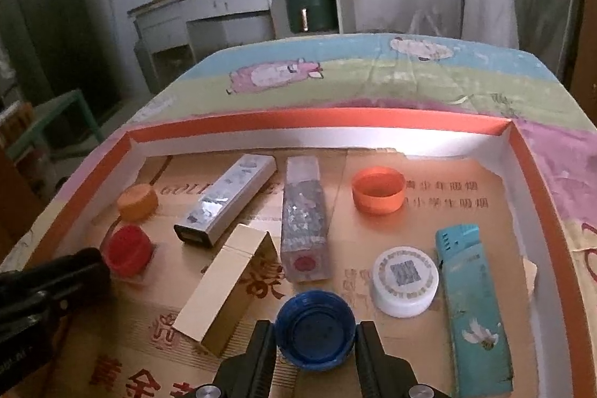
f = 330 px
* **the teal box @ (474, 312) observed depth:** 12 cm
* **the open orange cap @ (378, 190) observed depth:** 18 cm
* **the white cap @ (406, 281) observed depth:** 13 cm
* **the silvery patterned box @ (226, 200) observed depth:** 18 cm
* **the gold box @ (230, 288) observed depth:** 13 cm
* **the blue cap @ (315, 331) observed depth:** 12 cm
